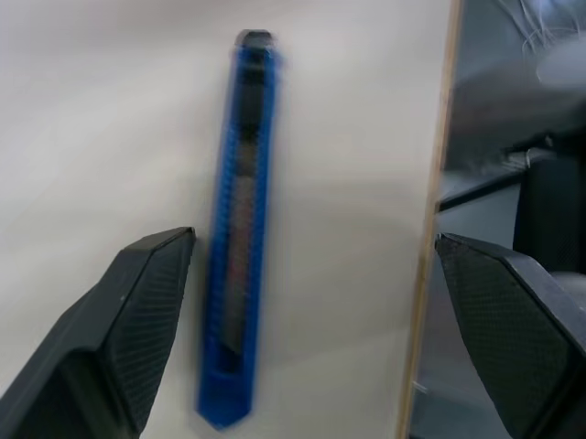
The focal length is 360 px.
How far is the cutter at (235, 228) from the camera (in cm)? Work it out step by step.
True size ≈ 1.6 cm
Edges: (211, 227), (266, 231)
Size in pixels = √((266 − 211)² + (231 − 227)²) = 55 px
Distance = focal length × true size / size in pixels = 360 × 1.6 / 55 = 10.5 cm
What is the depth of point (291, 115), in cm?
12.0
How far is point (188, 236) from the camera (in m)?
0.092
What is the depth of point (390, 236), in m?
0.110
